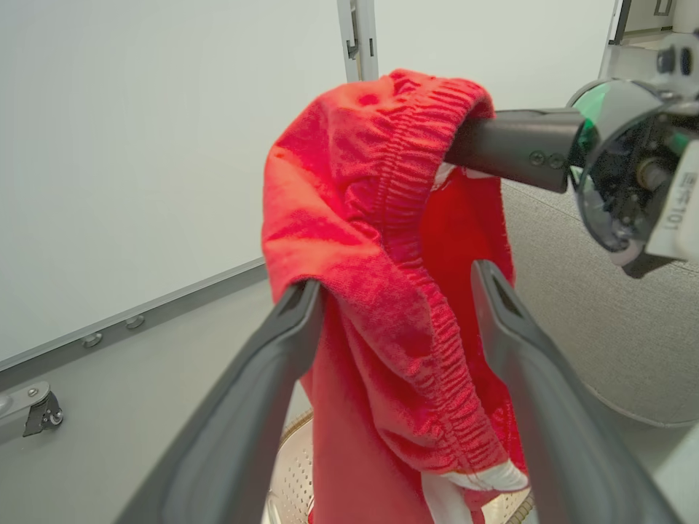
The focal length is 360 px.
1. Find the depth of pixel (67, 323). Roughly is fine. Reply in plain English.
77 cm, roughly.
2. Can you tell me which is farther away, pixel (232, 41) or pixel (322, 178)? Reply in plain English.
Probably pixel (232, 41).
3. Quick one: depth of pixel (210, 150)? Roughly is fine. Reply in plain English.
I'd say 76 cm.
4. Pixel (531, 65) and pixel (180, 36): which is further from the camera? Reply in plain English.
pixel (531, 65)
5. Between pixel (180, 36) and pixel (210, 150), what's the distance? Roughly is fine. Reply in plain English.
Approximately 20 cm.
